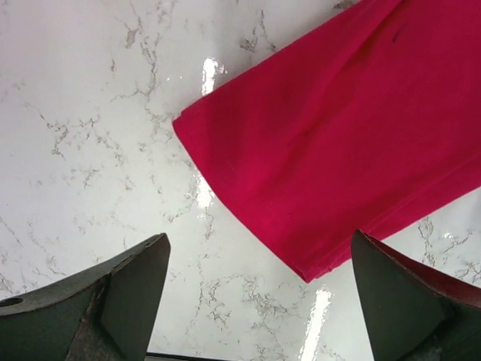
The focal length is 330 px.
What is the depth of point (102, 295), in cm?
8.7
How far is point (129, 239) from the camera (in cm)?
26.3
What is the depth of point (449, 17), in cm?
19.0
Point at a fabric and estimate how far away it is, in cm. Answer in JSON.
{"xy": [385, 114], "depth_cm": 21.2}
